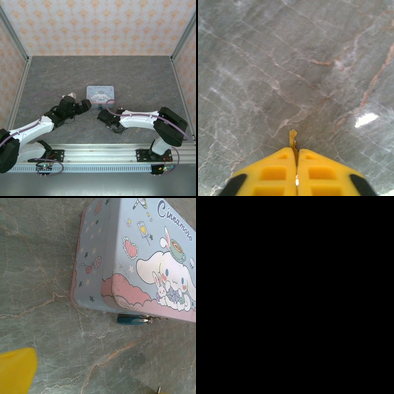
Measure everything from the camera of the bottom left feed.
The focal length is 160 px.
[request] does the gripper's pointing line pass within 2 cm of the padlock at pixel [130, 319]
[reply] no
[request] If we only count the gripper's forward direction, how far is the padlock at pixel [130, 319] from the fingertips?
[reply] 0.099 m
